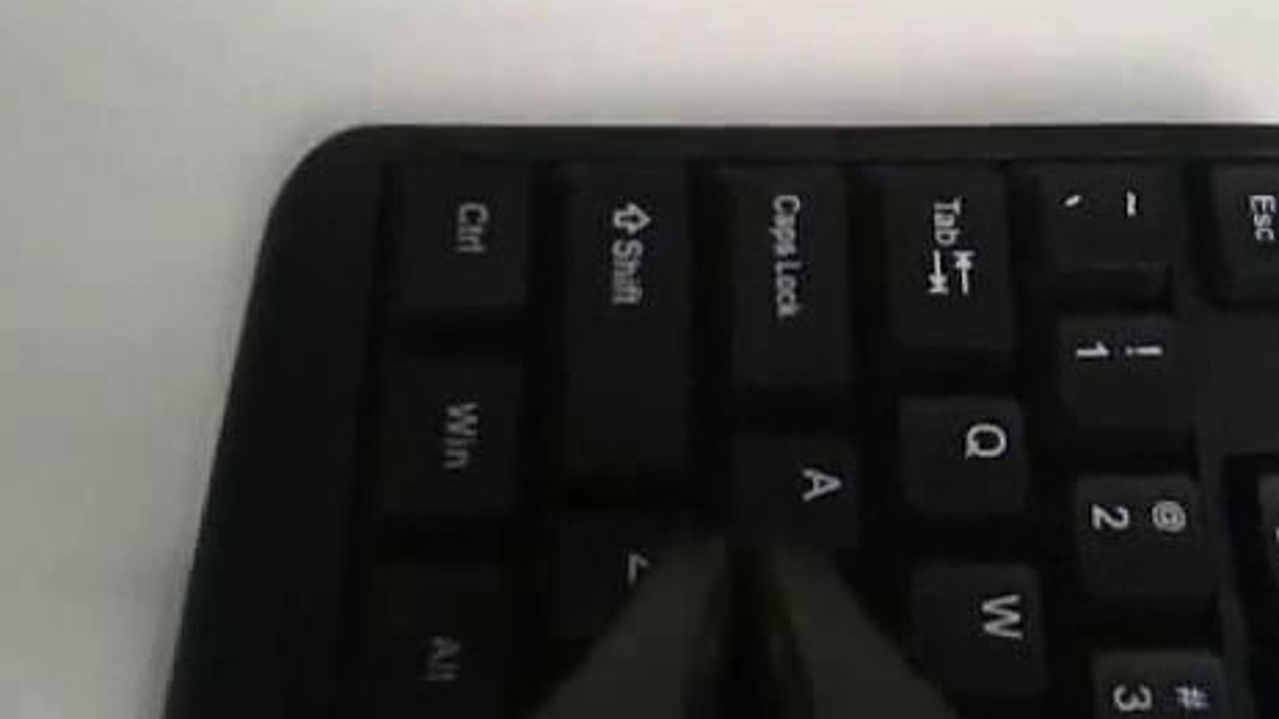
Give me the range from the camera to the key @ column 629, row 309. I need it in cm. Round it.
Answer: Approximately 16 centimetres.
